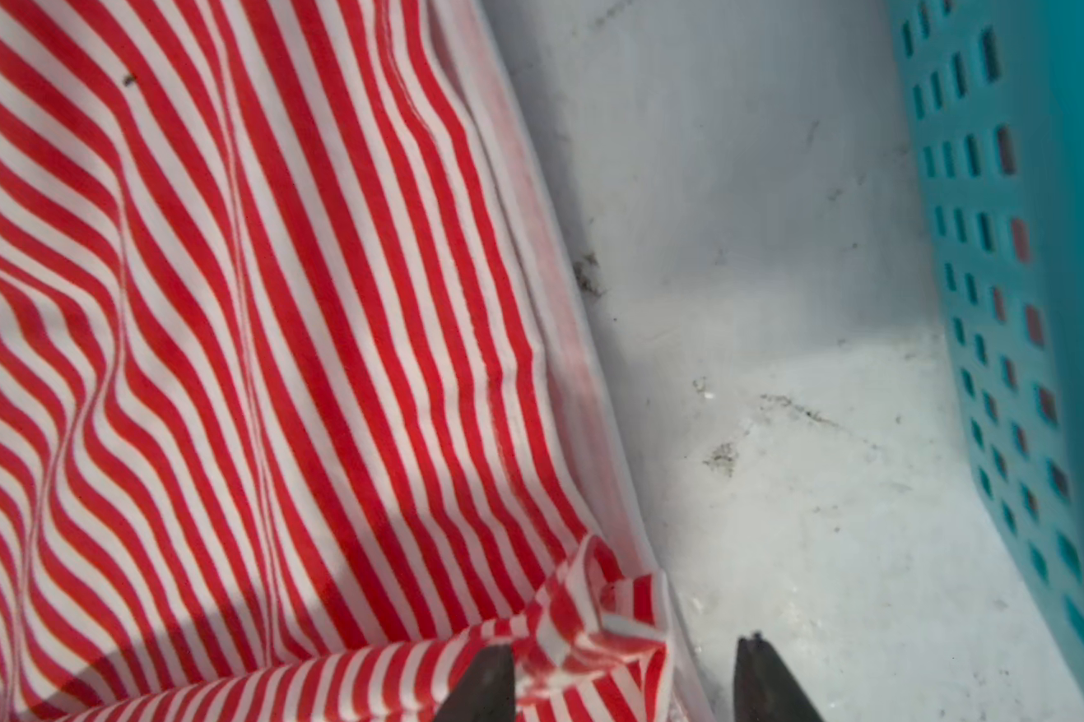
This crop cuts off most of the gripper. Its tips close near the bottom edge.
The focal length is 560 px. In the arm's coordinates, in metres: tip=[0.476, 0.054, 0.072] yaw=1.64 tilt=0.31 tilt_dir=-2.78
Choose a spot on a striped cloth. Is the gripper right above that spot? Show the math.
Striped cloth: at (208, 499)
Where the gripper would land: (638, 542)
Offset right in the image: about -0.120 m
Offset up in the image: about 0.004 m
Image right, in the arm's axes = (cos(yaw), sin(yaw)) = (cos(1.64), sin(1.64)) = (-0.069, 0.998)
Image up, in the arm's axes = (-sin(yaw), cos(yaw)) = (-0.998, -0.069)
Move = offset right * image right + offset up * image up = -0.120 * (-0.069, 0.998) + 0.004 * (-0.998, -0.069) = (0.004, -0.120) m
Goal = tip + move = (0.476, 0.054) + (0.004, -0.120) = (0.480, -0.066) m
Distance to move = sqrt(0.004^2 + (-0.120)^2) = 0.120 m
Lined up (within 0.02 m)? 0.120 >= 0.02, so no
